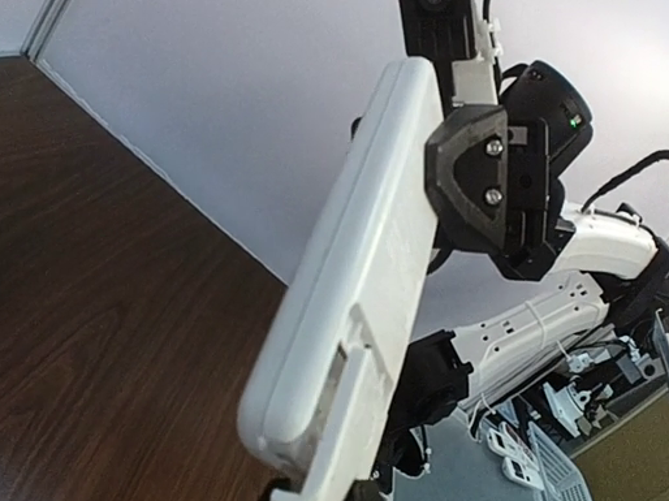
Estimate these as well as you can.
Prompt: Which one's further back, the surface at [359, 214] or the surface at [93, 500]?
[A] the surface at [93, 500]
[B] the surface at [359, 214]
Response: [A] the surface at [93, 500]

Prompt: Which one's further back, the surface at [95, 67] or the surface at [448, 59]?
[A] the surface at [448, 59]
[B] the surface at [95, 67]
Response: [B] the surface at [95, 67]

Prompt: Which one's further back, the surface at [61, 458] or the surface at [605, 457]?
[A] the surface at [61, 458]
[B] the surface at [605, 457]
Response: [B] the surface at [605, 457]

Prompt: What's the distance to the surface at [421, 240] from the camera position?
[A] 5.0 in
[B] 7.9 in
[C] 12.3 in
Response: [A] 5.0 in

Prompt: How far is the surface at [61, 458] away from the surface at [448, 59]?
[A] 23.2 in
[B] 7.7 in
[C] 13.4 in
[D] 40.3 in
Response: [C] 13.4 in

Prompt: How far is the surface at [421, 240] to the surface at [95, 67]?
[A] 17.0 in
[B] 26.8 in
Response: [B] 26.8 in

